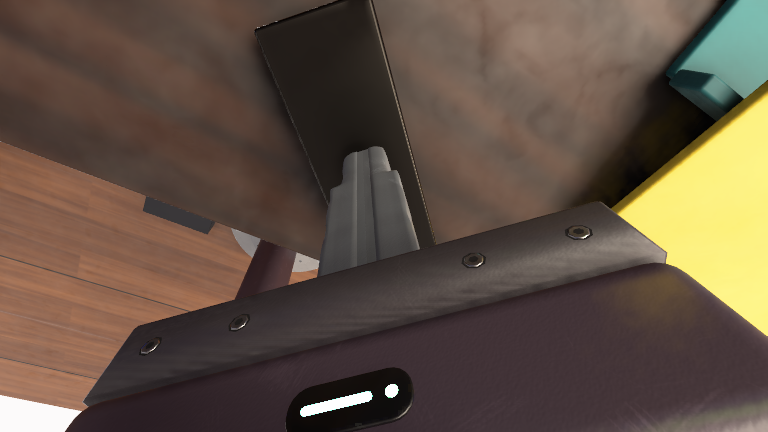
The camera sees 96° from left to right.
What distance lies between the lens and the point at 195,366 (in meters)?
0.07

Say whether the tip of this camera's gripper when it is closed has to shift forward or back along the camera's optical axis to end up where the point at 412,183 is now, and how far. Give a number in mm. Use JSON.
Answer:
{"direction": "forward", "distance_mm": 30}

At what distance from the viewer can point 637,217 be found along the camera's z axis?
8.96 inches

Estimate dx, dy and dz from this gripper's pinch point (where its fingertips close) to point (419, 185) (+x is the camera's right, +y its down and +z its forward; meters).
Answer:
(0.030, 0.005, 0.031)

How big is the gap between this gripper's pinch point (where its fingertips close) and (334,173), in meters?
0.03

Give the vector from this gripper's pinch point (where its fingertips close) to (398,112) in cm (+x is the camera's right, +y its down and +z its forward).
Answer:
(1.6, -3.3, 0.8)

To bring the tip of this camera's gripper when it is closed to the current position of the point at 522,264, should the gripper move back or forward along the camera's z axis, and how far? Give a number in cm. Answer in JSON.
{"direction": "back", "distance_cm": 12.0}

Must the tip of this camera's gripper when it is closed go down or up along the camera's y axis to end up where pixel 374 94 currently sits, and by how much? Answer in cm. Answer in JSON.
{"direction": "up", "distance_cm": 4.1}

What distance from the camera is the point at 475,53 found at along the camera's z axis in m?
0.20

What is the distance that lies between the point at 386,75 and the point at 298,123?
0.05 meters

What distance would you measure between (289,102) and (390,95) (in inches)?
2.14

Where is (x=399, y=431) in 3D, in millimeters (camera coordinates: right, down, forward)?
(2, 28, 45)

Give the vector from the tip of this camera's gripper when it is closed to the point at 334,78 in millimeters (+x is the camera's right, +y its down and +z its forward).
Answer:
(-18, -48, -3)

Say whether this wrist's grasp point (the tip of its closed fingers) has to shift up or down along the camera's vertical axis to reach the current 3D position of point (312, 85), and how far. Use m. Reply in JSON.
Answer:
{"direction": "up", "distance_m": 0.044}

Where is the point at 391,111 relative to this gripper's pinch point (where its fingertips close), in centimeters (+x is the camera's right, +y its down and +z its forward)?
(1.2, -3.4, 0.7)

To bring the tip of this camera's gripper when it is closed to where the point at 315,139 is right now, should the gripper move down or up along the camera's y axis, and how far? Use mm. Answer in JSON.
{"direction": "up", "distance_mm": 19}

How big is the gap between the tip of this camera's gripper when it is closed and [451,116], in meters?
0.07

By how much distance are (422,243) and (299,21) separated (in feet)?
0.49

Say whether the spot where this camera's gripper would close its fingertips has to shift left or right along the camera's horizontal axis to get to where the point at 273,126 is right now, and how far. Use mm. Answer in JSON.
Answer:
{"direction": "left", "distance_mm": 61}

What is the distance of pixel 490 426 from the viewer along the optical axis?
0.139 feet
